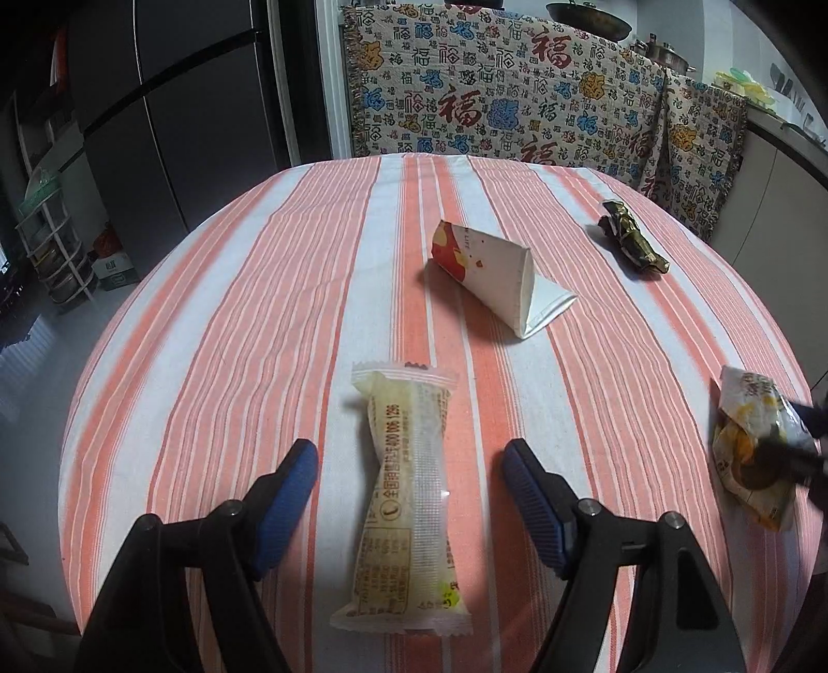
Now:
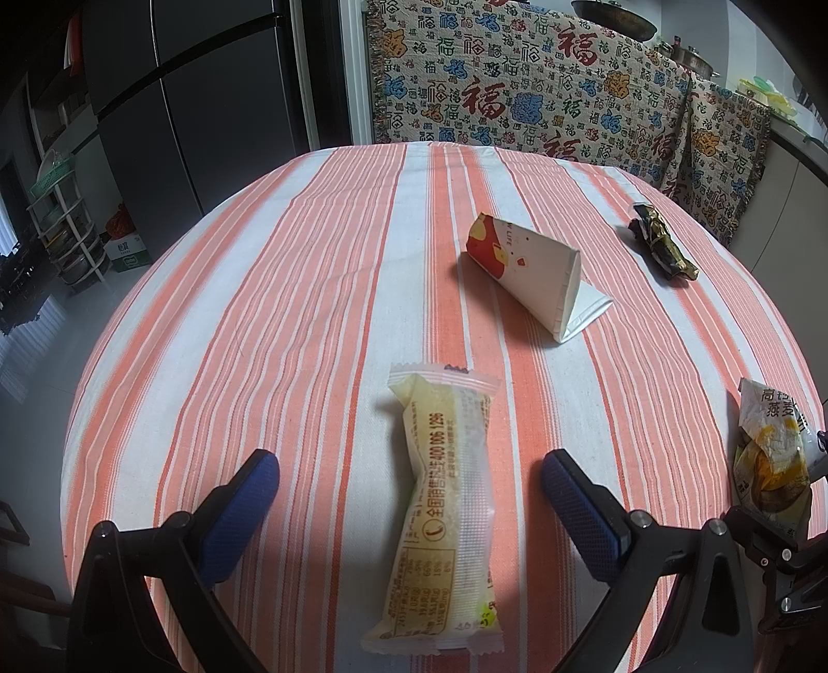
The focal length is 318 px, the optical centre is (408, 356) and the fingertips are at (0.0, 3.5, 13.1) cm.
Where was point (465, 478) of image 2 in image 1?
[419, 462]
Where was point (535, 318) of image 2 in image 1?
[498, 316]
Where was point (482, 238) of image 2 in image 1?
[444, 244]
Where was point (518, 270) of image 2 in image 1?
[478, 272]
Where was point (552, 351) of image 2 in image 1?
[515, 347]
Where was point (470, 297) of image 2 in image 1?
[436, 300]
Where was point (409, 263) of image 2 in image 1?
[378, 271]
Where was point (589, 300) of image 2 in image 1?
[551, 296]
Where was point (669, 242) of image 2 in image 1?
[638, 236]
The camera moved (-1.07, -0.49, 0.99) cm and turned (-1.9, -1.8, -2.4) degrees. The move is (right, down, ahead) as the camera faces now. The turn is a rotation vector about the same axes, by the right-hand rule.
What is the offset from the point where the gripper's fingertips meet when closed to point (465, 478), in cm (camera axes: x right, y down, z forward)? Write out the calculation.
In image 1: (419, 462)
Lens distortion: too large to triangulate
Depth ≈ 8.2 cm
Right of the camera ≈ 1.6 cm
Down from the camera ≈ 3.3 cm
From the fingertips = (right, down, depth) − fingertips = (1.6, 3.3, 8.2) − (0.0, 3.5, 13.1) = (1.6, -0.2, -4.9) cm
Would closing now pinch that exact spot? maybe
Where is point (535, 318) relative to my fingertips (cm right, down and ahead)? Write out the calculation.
In image 1: (498, 316)
Lens distortion: too large to triangulate
Depth ≈ 15.6 cm
Right of the camera ≈ 6.6 cm
Down from the camera ≈ -2.0 cm
From the fingertips = (right, down, depth) − fingertips = (6.6, -2.0, 15.6) − (0.0, 3.5, 13.1) = (6.6, -5.5, 2.5) cm
Would closing now pinch that exact spot? no
